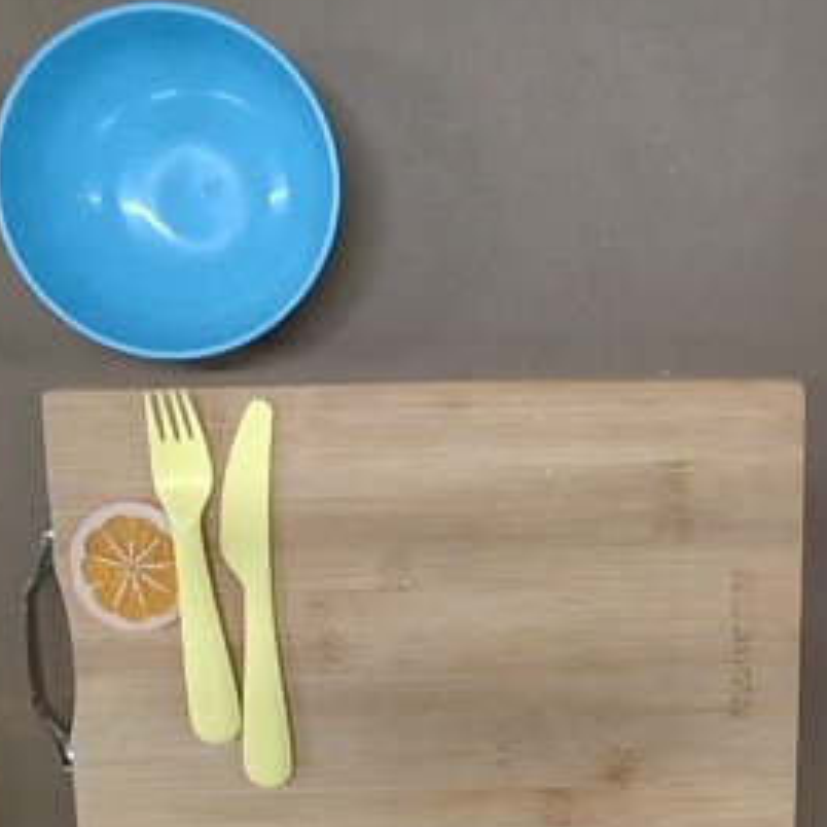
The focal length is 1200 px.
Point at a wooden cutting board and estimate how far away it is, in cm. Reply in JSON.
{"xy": [541, 575], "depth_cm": 53.3}
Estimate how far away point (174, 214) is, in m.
0.50
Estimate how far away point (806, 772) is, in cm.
55.8
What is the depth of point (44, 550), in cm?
53.8
